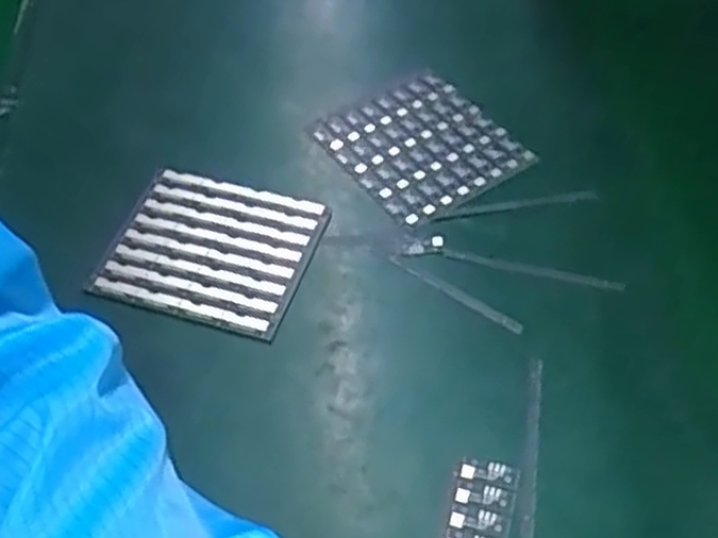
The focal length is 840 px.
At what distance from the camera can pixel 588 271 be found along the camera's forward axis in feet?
1.479

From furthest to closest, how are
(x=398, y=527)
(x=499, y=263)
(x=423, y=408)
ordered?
(x=499, y=263) > (x=423, y=408) > (x=398, y=527)

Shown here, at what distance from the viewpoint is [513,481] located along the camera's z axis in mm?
378

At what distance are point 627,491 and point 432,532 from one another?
0.303 ft

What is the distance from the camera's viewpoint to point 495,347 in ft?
1.411

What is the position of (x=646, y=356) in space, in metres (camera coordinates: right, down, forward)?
(0.143, 0.045, 0.426)

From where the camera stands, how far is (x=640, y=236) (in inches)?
18.12

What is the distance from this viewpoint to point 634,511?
1.230 ft

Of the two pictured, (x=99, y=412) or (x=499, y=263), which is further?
(x=499, y=263)

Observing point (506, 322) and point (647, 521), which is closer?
point (647, 521)

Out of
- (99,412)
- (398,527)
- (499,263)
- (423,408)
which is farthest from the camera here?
(499,263)

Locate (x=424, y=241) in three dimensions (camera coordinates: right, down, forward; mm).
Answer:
(36, -14, 474)

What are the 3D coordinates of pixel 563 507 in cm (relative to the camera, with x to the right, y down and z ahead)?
(9.2, 10.8, 37.6)

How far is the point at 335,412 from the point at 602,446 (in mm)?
127

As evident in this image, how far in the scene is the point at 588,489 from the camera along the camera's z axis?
1.255 ft

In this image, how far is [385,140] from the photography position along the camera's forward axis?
52.5 cm

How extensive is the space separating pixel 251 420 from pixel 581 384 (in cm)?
16.3

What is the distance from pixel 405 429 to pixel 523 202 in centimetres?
15.6

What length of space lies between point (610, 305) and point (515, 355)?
57 mm

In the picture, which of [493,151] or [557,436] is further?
[493,151]

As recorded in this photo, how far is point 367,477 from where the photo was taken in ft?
1.259

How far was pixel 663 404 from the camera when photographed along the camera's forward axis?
0.411 meters

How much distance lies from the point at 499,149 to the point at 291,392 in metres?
0.196
